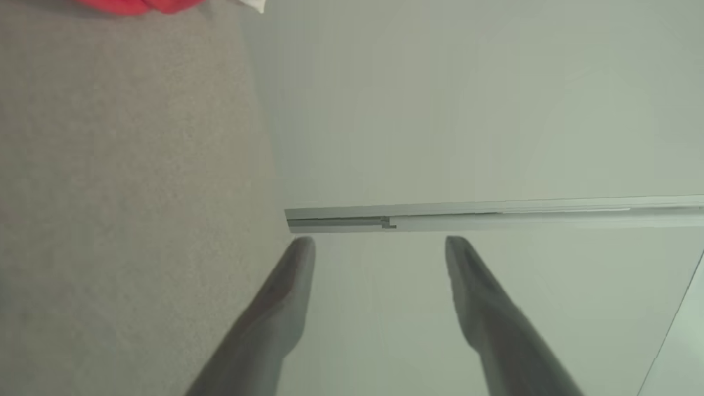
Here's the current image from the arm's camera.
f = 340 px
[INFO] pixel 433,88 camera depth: 659 mm
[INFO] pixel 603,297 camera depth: 812 mm
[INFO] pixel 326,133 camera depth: 718 mm
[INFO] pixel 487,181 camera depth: 725 mm
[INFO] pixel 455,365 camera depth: 960 mm
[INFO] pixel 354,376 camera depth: 1014 mm
